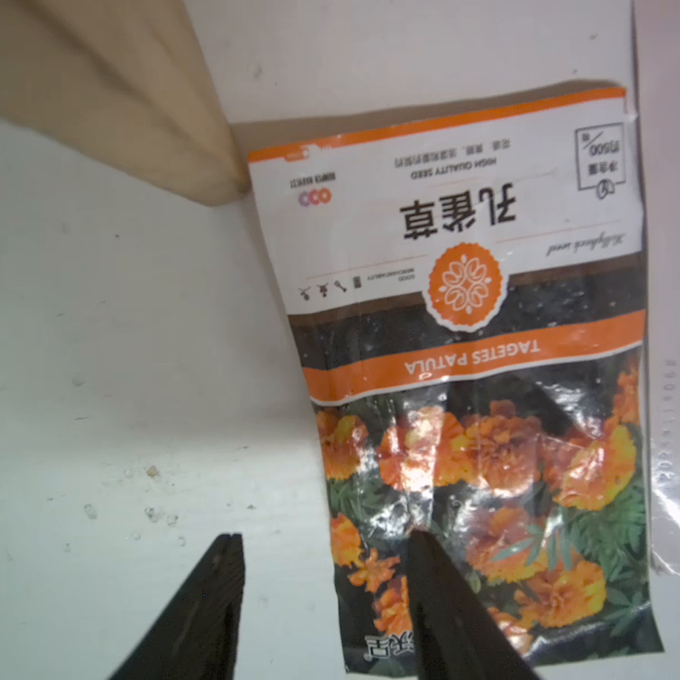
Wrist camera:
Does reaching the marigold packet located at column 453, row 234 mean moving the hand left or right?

Right

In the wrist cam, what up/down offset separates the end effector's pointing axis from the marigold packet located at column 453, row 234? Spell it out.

Up by six centimetres

